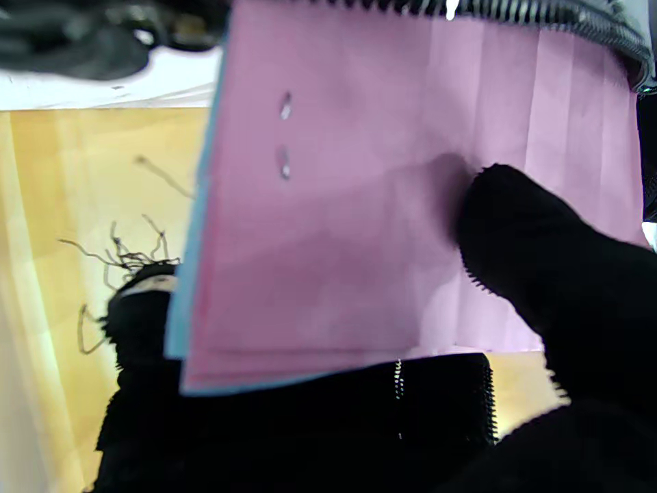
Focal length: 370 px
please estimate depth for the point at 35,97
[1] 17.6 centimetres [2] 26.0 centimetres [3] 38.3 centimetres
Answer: 3
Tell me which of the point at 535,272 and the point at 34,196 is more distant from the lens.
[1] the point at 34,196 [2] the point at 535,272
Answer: 1
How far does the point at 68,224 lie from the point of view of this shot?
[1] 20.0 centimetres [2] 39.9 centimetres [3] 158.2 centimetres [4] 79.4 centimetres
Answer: 2
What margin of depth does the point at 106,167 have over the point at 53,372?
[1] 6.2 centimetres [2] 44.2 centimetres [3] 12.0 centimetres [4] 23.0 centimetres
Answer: 1
